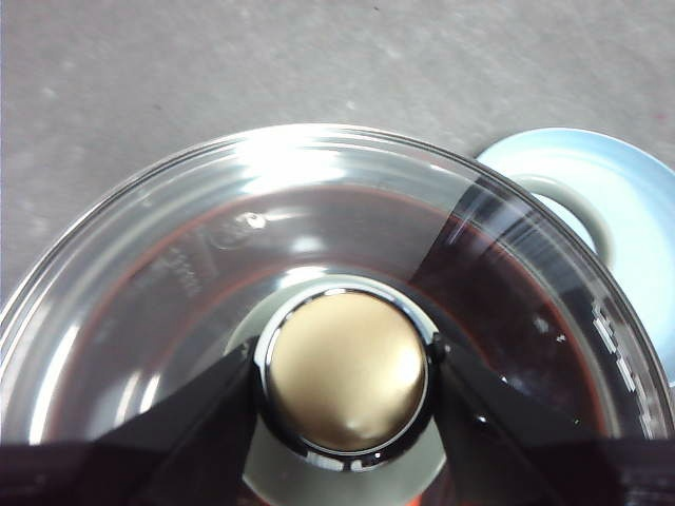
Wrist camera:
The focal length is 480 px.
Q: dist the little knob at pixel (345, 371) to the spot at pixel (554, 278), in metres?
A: 0.124 metres.
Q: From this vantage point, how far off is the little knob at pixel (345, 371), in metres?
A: 0.105 metres.
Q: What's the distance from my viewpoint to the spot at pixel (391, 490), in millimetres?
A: 120 millimetres.
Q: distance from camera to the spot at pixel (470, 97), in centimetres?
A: 41.9 centimetres.
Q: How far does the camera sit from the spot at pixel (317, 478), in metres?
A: 0.115 metres.
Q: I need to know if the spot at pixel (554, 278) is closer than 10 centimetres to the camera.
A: No.
